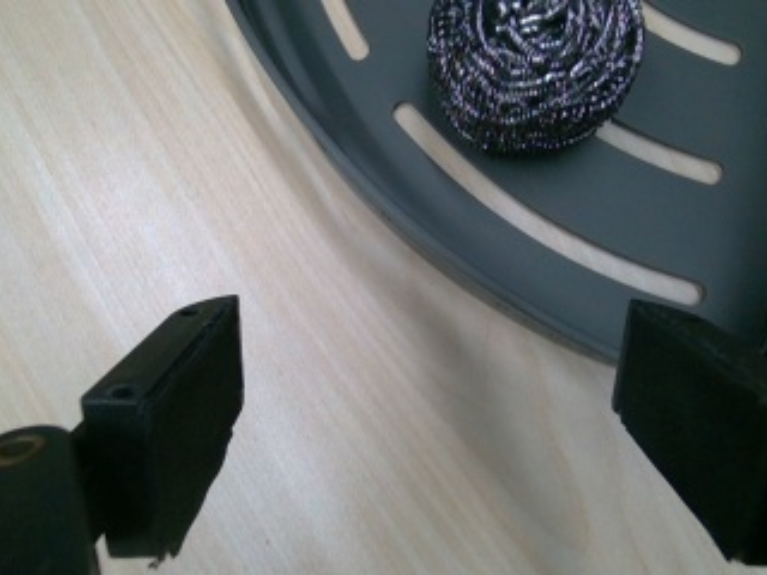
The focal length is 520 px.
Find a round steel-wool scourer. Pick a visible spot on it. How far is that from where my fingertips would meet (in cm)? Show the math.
Where the fingertips would meet: at (419, 317), depth ~ 11.2 cm
Round steel-wool scourer: at (533, 58), depth ~ 13.7 cm
Forward = object depth - fingertip depth = 13.7 - 11.2 = 2.5 cm
Right of the fingertips ~ 3.2 cm
Down from the fingertips ~ -6.7 cm
Straight-line distance = sqrt(forward**2 + right**2 + down**2) = sqrt(2.5**2 + 3.2**2 + (-6.7)**2) = 7.8 cm
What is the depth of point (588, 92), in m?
0.138
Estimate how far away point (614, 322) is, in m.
0.170
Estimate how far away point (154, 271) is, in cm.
18.2
